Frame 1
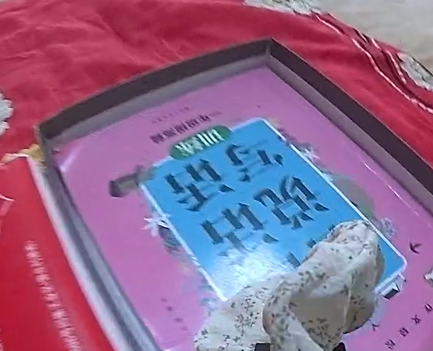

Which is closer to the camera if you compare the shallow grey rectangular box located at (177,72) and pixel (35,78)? The shallow grey rectangular box located at (177,72)
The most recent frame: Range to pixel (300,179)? Roughly 28.7 cm
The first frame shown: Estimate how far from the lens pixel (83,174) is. Roughly 29.2 cm
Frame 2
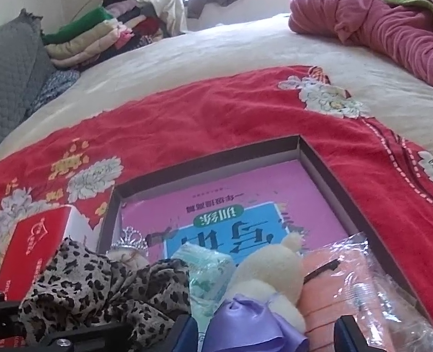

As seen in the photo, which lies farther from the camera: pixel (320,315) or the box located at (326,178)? The box located at (326,178)
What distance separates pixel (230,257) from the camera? Roughly 21.8 cm
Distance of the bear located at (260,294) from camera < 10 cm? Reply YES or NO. NO
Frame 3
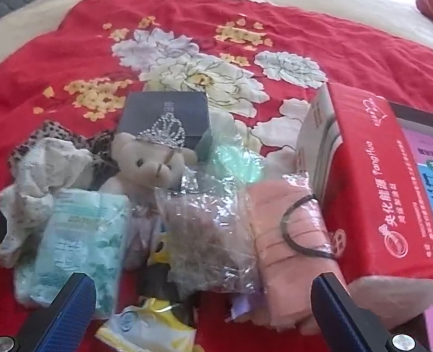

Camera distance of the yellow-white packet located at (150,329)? Roughly 17.3 cm
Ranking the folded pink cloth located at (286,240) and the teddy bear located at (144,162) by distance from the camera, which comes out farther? The teddy bear
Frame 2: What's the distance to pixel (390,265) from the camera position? Roughly 17.8 cm
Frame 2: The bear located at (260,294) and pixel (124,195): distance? Roughly 25.1 cm
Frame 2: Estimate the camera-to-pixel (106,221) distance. Roughly 29.8 cm
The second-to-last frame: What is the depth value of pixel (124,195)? Roughly 34.2 cm
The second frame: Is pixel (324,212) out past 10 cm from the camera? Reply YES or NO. YES
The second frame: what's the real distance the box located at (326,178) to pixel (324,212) Roughly 3.5 cm
